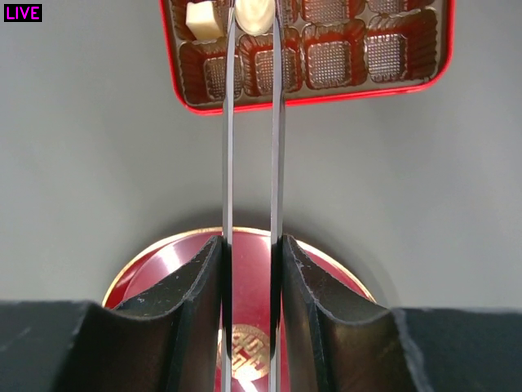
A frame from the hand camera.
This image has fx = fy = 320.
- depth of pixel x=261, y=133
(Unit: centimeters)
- 27.9 cm
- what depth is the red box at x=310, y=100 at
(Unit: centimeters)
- 21.1 cm
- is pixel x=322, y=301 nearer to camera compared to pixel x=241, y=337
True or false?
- true
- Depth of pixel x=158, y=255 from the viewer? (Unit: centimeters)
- 30.6 cm
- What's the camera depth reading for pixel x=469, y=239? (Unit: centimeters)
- 28.3 cm
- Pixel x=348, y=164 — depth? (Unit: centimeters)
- 27.7 cm
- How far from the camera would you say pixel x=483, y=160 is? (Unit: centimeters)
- 26.5 cm
